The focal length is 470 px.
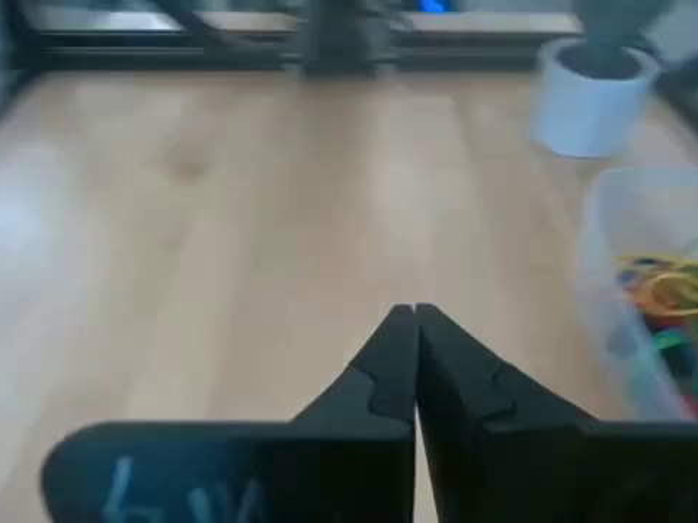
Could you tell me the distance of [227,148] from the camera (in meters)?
0.458

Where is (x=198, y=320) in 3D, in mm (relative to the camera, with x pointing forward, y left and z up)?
(314, 99, -39)

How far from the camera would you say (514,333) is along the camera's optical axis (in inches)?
11.99

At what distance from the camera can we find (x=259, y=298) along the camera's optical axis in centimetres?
32.7

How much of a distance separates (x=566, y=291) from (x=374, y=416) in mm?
309

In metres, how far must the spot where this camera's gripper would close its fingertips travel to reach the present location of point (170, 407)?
0.209

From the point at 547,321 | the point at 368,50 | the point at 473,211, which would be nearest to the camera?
the point at 547,321

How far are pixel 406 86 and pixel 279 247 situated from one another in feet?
0.974

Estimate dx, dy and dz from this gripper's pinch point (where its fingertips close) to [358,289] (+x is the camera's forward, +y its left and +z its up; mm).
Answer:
(223, 7, -1)

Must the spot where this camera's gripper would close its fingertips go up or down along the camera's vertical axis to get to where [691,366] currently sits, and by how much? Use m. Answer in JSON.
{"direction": "down", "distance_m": 0.038}

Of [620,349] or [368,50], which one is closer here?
[620,349]

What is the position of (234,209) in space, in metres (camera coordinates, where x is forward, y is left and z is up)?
(0.394, 0.094, 0.043)

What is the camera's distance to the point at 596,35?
0.383 metres

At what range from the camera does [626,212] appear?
0.388 meters

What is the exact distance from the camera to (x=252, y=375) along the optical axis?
285 millimetres

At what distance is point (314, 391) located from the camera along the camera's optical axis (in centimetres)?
27.8

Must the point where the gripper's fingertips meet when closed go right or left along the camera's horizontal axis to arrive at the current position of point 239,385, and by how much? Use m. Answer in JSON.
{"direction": "left", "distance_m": 0.078}

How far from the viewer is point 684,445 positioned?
34 millimetres

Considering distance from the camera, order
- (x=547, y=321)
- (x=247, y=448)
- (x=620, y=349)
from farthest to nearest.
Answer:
(x=547, y=321) → (x=620, y=349) → (x=247, y=448)

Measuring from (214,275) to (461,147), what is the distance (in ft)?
0.875

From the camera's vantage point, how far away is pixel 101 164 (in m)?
0.441

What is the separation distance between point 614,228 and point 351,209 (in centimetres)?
21.5

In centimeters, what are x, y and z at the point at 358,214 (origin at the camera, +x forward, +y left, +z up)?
(38.9, -0.8, 3.9)

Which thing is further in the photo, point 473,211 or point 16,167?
point 16,167

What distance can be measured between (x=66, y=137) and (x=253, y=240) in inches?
10.15

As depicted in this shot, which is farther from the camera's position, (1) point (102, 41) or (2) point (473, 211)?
(1) point (102, 41)

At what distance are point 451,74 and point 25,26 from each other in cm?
49.4
